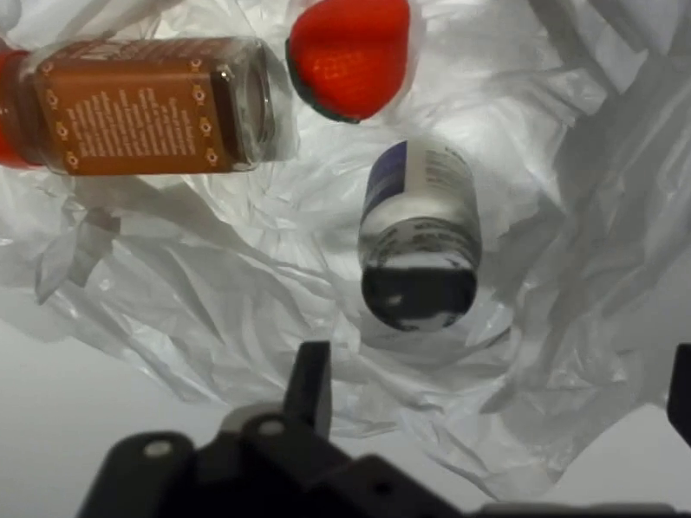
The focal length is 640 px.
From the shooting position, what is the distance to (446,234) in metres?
0.204

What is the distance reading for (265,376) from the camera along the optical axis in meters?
0.264

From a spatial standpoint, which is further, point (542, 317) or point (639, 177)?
point (542, 317)

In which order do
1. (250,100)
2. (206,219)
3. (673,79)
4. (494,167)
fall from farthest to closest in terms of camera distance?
(206,219)
(494,167)
(250,100)
(673,79)

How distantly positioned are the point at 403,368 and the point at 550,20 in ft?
0.476

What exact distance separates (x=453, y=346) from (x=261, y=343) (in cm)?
8.2

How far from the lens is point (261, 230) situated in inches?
11.60

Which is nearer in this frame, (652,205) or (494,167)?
(652,205)

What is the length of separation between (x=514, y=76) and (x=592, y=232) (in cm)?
6.8

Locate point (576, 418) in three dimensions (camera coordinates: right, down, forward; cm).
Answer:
(10.2, 7.0, 27.2)

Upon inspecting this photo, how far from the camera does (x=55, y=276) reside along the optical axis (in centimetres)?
24.0

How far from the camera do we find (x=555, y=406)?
0.264m

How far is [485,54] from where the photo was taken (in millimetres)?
241

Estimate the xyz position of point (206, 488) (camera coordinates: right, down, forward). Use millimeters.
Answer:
(-24, 39, 109)

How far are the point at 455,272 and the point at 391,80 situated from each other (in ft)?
0.239

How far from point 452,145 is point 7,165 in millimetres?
177

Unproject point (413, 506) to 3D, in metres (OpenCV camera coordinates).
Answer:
(0.009, 0.034, 0.086)

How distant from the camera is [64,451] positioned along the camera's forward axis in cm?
42.6

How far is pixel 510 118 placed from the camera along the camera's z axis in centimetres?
25.1

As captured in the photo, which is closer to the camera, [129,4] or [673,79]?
[673,79]

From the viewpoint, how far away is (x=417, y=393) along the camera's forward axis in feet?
0.836

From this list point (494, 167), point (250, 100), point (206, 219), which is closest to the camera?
point (250, 100)

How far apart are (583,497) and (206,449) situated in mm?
337
